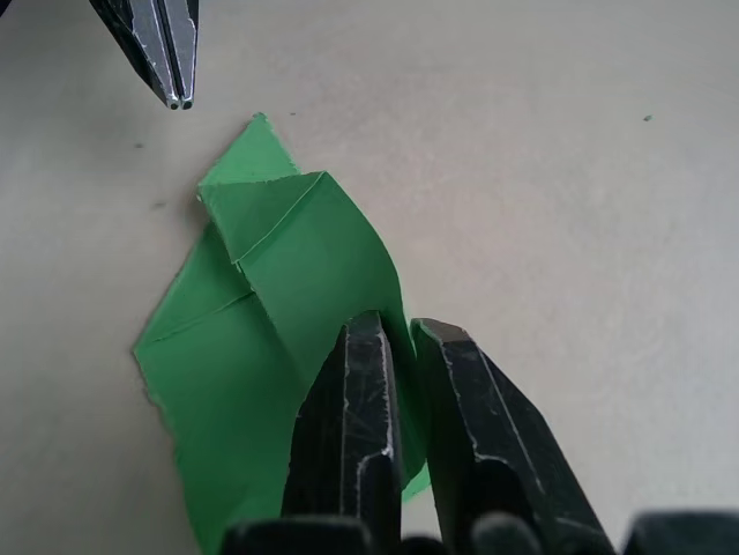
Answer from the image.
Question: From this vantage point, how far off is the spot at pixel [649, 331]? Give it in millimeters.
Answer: 127 mm

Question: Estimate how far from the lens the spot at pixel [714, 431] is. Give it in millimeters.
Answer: 112 mm

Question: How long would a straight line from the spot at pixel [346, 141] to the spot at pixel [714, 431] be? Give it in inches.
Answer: 5.6 in

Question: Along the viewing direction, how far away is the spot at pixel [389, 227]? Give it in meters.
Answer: 0.150 m

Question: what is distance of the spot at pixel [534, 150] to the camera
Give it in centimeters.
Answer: 16.0 cm

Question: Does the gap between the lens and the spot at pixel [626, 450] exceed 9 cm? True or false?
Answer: True

